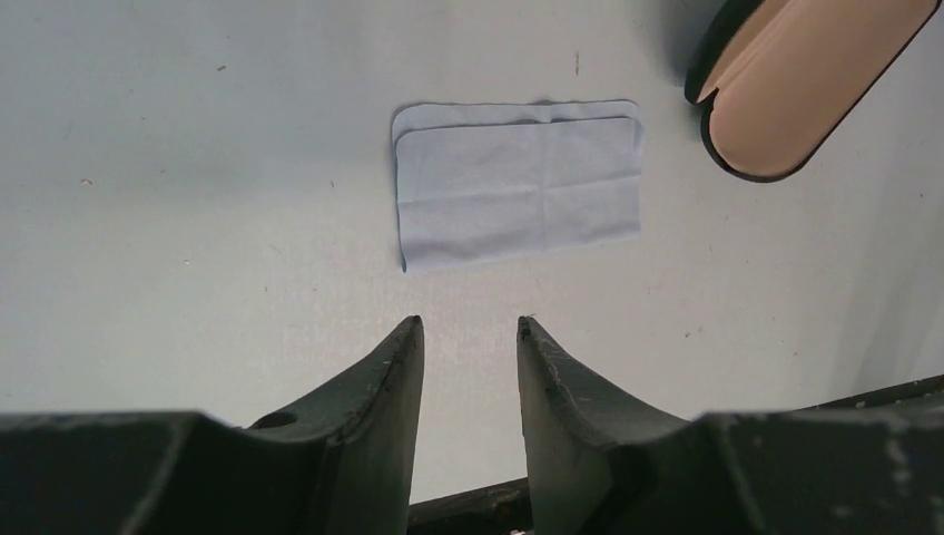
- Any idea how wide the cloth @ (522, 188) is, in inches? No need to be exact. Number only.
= 3
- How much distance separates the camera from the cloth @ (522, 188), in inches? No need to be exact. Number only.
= 9
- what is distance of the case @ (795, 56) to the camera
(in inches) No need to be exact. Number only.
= 9
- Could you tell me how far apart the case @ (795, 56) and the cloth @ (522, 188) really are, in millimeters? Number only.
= 155
